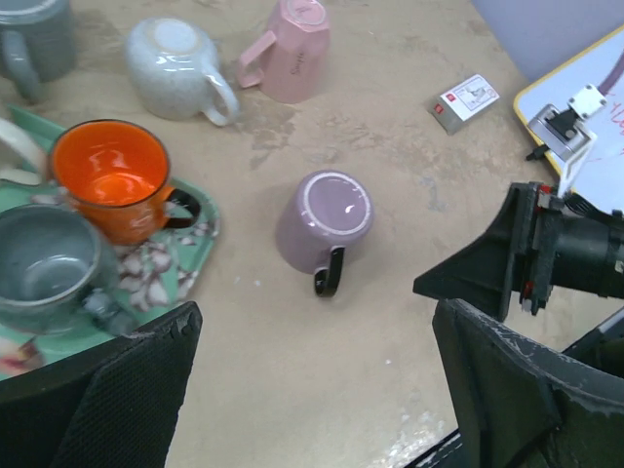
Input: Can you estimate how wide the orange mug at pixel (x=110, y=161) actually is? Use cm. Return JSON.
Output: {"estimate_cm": 8.4}
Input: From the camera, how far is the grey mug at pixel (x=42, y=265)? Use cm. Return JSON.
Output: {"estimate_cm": 36.0}
